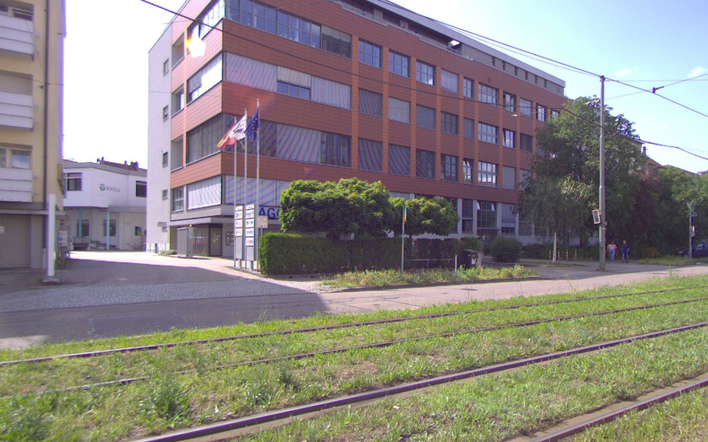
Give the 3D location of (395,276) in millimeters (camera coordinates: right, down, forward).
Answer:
(1578, 1986, 16628)

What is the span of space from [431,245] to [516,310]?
546 inches

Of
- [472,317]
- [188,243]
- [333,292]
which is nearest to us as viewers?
[472,317]

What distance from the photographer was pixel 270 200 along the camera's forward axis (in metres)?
33.9

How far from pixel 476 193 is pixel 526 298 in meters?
40.0

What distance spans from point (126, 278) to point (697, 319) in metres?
16.2

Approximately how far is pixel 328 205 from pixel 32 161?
40.7ft

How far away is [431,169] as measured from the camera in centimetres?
4522

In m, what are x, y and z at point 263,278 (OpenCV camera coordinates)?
(-3.32, 2.02, 16.27)

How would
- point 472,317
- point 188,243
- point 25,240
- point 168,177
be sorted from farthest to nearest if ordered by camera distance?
1. point 168,177
2. point 188,243
3. point 25,240
4. point 472,317

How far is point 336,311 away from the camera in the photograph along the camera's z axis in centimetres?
855

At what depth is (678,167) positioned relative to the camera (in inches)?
1924

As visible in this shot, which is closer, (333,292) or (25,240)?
(333,292)

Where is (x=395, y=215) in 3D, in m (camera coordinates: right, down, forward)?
(1.93, -0.24, 20.71)

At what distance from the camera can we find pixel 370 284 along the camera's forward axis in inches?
611

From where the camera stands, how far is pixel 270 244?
17.8m

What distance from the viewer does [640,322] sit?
25.0 feet

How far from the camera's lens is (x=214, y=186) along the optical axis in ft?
106

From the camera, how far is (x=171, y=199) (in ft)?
135

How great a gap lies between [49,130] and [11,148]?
1831 millimetres

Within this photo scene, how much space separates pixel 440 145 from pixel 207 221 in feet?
81.5

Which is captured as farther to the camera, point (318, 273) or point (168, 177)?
point (168, 177)

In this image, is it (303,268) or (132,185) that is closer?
(303,268)
